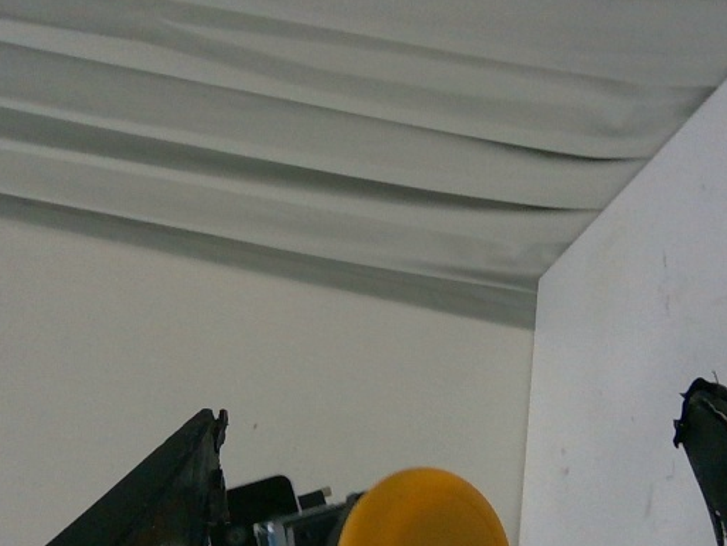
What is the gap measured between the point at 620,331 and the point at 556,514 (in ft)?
0.865

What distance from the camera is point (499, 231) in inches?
32.14

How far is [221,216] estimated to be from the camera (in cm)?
85.7

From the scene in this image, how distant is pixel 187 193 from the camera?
0.802m

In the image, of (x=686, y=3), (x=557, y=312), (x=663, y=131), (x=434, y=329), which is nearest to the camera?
(x=686, y=3)

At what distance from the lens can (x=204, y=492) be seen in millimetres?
93

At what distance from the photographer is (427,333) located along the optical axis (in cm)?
92.7

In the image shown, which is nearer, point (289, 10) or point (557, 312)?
point (289, 10)

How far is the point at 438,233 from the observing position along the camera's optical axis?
32.96 inches

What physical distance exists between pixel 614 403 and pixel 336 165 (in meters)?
0.424

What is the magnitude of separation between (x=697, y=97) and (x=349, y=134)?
0.355 meters

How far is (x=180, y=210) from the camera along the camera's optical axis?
2.792 ft

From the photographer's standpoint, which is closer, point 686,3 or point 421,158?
point 686,3

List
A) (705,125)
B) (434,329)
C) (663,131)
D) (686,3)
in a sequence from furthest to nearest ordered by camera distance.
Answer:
(434,329) > (663,131) > (705,125) > (686,3)

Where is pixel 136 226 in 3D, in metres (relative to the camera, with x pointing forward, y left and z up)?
(0.947, 0.375, 0.077)

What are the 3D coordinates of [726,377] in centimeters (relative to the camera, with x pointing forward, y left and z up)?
(44.0, -29.3, -8.5)

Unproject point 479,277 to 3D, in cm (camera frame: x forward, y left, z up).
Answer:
(95.0, -19.7, -0.7)

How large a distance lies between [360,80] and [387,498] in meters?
0.504

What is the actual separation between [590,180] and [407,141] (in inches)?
9.24

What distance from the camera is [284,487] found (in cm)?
27.5

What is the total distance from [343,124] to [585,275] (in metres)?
0.393

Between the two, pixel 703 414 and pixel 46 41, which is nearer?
pixel 703 414

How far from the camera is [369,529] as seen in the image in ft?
0.317
